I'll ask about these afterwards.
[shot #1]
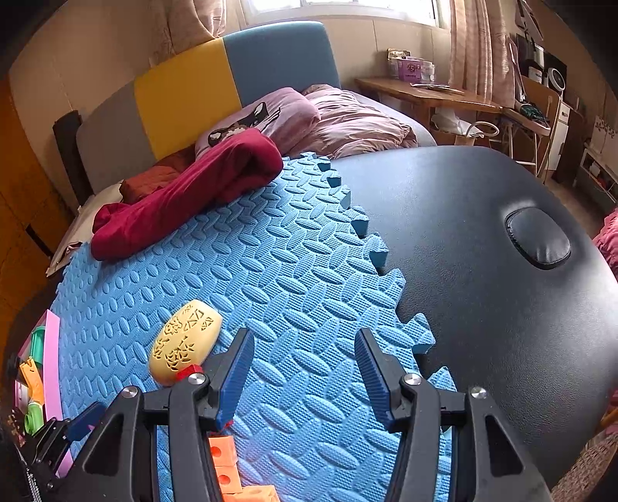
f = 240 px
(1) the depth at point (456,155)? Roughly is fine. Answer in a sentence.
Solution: It's roughly 13 inches from the lens.
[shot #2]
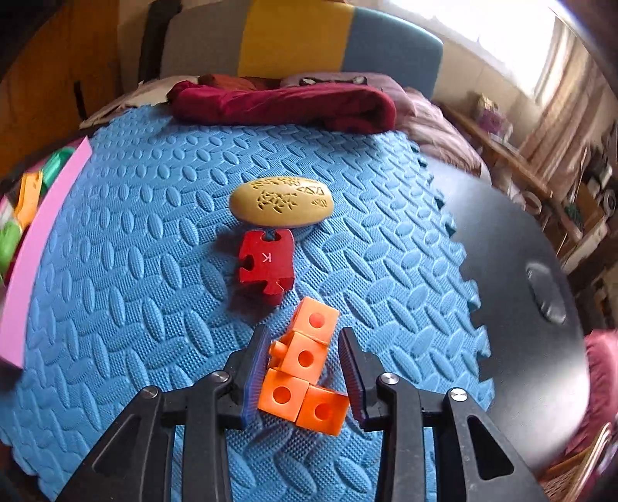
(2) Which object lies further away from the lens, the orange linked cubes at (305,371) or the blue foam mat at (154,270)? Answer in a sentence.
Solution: My answer is the blue foam mat.
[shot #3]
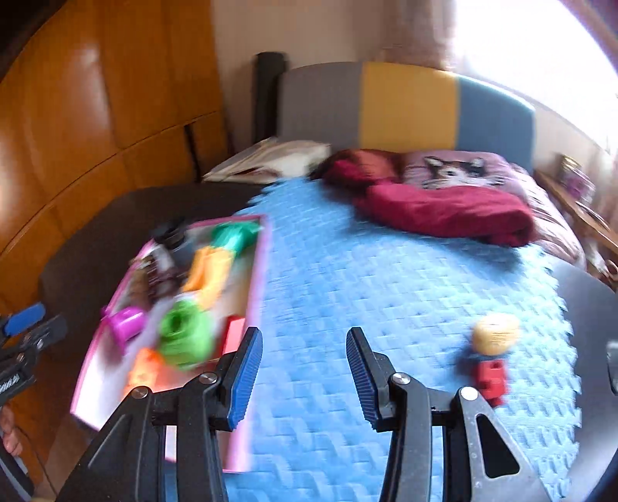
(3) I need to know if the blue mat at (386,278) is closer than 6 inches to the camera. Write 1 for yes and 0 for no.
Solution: 0
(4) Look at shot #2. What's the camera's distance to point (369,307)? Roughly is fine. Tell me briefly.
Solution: Around 6 inches.
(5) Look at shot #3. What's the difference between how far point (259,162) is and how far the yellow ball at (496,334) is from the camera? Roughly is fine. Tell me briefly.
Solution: Close to 19 inches.
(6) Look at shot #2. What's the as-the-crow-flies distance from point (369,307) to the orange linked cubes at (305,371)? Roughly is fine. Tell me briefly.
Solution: 3 inches or so.
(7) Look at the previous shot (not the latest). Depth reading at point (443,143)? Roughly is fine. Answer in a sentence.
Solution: That's 15 inches.
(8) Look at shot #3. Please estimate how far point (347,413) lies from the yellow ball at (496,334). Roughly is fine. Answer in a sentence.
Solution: The distance is about 6 inches.
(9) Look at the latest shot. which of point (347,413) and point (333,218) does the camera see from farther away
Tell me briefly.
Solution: point (333,218)
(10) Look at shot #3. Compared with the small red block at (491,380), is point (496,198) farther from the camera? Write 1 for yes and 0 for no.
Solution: 1
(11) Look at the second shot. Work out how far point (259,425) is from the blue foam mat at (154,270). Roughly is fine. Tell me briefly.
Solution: 5 inches
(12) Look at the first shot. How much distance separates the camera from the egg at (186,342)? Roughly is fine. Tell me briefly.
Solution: About 6 inches.
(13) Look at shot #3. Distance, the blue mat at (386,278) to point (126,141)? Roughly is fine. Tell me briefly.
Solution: Approximately 43 inches.
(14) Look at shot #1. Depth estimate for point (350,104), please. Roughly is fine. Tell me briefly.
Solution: Close to 18 inches.
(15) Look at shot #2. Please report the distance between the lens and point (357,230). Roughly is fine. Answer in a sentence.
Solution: It's about 7 inches away.
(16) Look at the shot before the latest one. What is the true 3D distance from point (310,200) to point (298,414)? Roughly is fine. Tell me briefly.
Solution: Looks like 5 inches.
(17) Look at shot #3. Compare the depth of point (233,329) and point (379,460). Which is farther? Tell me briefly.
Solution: point (233,329)
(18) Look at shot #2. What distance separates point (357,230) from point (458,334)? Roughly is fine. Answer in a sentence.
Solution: I get 5 inches.
